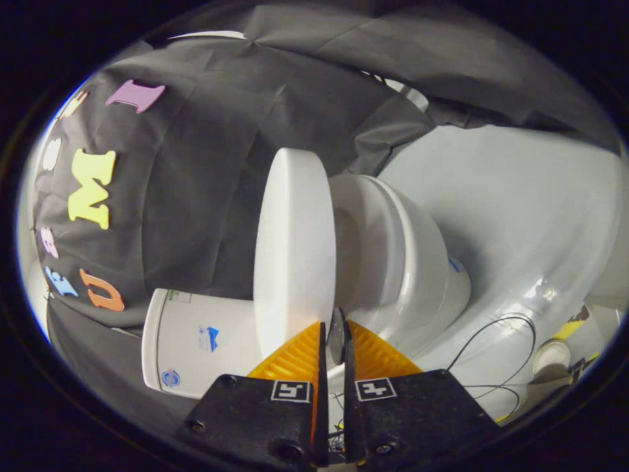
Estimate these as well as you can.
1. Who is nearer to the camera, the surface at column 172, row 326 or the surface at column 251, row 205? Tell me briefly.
The surface at column 172, row 326 sits closer.
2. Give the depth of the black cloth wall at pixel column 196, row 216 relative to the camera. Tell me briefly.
Roughly 80.8 cm.
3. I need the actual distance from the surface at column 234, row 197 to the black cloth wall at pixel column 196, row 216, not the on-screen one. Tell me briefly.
roughly 19.6 cm
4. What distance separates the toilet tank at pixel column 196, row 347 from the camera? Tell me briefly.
Depth: 39.0 cm.
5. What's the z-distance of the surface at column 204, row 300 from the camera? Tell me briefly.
Its depth is about 52.9 cm.
